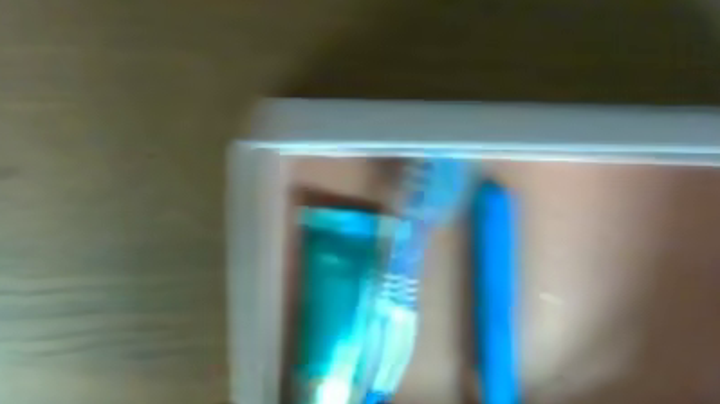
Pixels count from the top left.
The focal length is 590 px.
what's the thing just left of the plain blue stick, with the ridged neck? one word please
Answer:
toothbrush
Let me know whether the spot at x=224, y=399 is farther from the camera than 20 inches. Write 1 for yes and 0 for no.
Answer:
0
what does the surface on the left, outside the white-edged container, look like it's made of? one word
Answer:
wood
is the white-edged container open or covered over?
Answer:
open at the top
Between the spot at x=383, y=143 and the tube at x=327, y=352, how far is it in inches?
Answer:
Approx. 3.2 inches
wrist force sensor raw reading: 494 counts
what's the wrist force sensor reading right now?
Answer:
494 counts
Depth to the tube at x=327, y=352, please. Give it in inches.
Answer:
Approx. 8.5 inches
